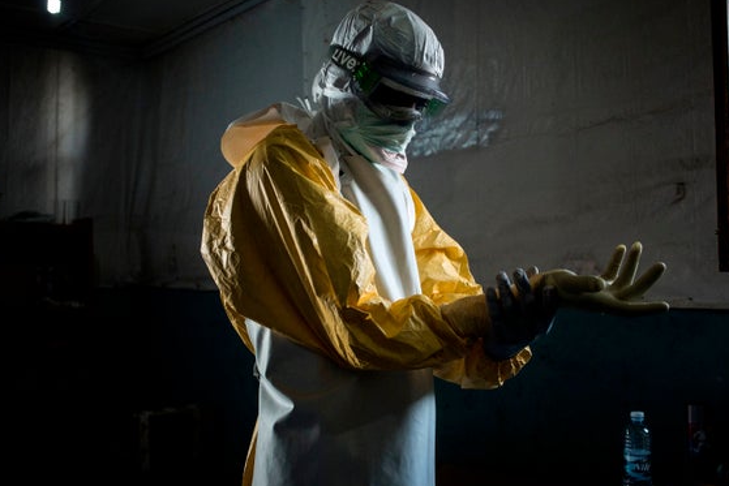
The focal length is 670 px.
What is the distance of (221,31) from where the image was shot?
3.68 meters

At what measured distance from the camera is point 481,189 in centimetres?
229

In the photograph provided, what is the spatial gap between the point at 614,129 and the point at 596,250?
1.15ft

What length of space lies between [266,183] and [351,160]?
0.95ft

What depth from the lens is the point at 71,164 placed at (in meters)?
4.07

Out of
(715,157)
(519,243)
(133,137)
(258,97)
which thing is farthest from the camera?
(133,137)

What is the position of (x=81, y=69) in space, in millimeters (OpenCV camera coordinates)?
(-1683, -1032, 4100)

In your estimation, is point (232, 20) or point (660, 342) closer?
point (660, 342)

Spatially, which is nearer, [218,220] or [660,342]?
[218,220]

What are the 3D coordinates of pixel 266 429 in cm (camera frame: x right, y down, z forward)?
(-18, 35, 125)

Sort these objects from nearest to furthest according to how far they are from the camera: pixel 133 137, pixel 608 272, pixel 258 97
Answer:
pixel 608 272 → pixel 258 97 → pixel 133 137

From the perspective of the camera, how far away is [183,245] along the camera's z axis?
12.6 ft

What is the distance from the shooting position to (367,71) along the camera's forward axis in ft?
4.22

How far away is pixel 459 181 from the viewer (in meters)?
2.36

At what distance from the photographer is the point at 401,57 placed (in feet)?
4.20

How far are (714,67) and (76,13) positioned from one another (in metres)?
3.21

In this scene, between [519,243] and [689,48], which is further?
[519,243]

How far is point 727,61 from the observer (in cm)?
156

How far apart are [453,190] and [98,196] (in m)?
2.62

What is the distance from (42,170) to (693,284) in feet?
11.7

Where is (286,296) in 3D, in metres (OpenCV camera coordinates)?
(-0.13, 0.09, 1.12)

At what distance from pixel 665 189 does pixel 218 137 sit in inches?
97.3

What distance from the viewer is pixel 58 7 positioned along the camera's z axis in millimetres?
2510
